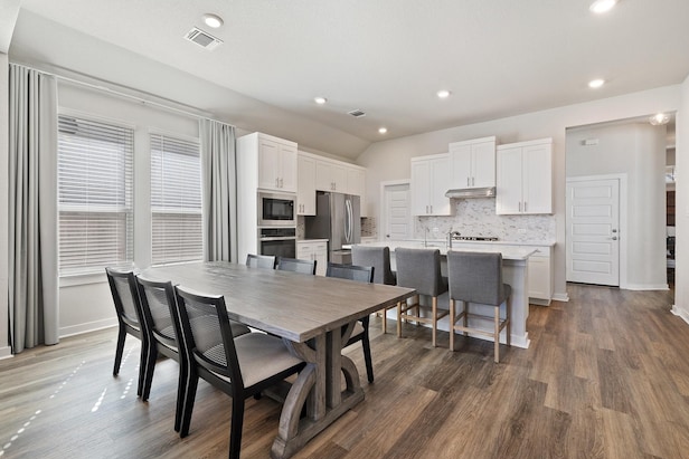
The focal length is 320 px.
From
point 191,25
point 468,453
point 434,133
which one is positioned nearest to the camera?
point 468,453

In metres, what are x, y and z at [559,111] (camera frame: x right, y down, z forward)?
(3.16, -1.74, 4.76)

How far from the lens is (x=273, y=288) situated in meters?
2.05

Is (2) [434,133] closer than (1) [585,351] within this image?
No

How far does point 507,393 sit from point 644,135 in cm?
581

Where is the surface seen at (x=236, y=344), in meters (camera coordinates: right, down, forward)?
(-0.62, 0.66, 1.83)

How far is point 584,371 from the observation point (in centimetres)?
251

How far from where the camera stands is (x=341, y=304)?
1678mm

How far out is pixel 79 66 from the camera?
303 centimetres

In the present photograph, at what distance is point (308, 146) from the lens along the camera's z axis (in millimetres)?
5982

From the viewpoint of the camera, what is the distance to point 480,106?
4.68 m

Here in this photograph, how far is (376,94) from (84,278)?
3.98 meters

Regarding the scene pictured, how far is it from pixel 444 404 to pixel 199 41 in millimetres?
3562

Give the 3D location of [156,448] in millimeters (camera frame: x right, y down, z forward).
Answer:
(-966, 1121, 1623)

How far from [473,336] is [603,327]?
1.56 metres

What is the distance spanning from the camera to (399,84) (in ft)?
12.8

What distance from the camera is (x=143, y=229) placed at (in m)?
3.68

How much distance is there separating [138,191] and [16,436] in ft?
8.34

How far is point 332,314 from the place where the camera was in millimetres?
1503

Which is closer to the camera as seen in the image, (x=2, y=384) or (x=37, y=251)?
(x=2, y=384)

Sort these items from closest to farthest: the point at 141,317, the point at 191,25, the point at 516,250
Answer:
the point at 141,317 → the point at 191,25 → the point at 516,250

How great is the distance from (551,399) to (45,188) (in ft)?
14.6
